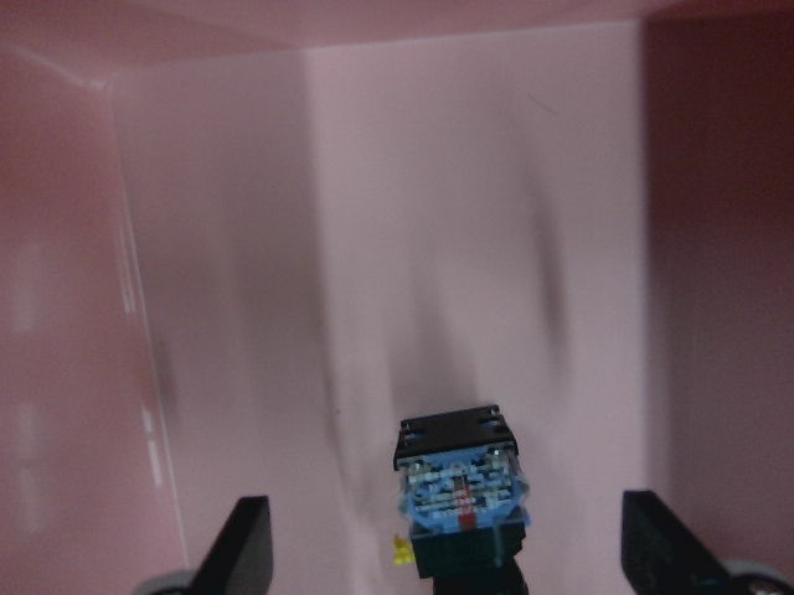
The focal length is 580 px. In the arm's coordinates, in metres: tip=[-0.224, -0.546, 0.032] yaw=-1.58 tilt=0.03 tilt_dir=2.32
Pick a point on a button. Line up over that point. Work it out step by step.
Button: at (462, 490)
Spot straight below the gripper: (442, 506)
Error right in the picture: about 0.006 m
Error up in the picture: about 0.004 m
Picture right, in the arm's axes = (cos(yaw), sin(yaw)) = (cos(-1.58), sin(-1.58)) = (-0.009, -1.000)
Picture up, in the arm's axes = (-sin(yaw), cos(yaw)) = (1.000, -0.009)
Move = error right * picture right + error up * picture up = 0.006 * (-0.009, -1.000) + 0.004 * (1.000, -0.009) = (0.004, -0.006) m
Goal = tip + move = (-0.224, -0.546) + (0.004, -0.006) = (-0.220, -0.552) m
Length of the move = sqrt(0.004^2 + (-0.006)^2) = 0.007 m
Lined up to begin with (within 0.02 m)? 0.007 < 0.02, so yes
